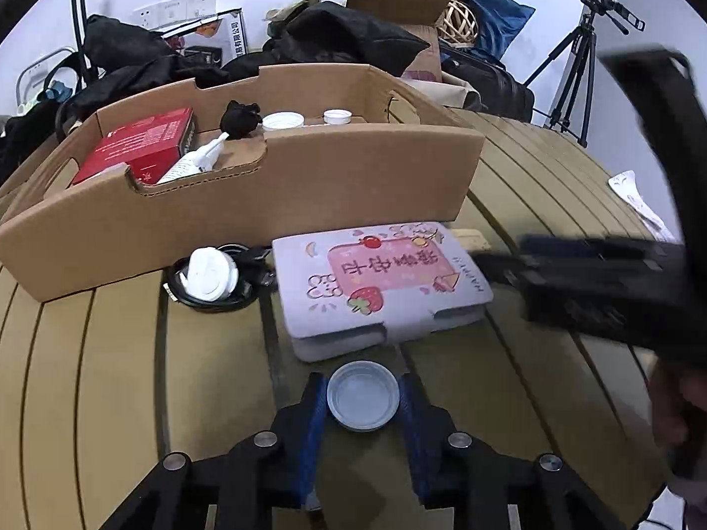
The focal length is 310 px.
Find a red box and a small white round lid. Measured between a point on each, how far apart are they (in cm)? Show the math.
Red box: at (139, 141), depth ≈ 18.1 cm
Small white round lid: at (362, 403), depth ≈ 12.0 cm
Difference in the image plane ≈ 25.7 cm
Depth difference = 18.1 - 12.0 = 6.1 cm
Straight-line distance = sqrt(difference in the image plane^2 + depth difference^2) = sqrt(25.7^2 + 6.1^2) = 26.4 cm
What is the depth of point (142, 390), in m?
0.12
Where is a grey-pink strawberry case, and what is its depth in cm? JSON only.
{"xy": [378, 281], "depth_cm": 14.3}
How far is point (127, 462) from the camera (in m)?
0.09
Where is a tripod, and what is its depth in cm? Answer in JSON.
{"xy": [569, 87], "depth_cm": 67.5}
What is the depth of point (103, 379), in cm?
11.3
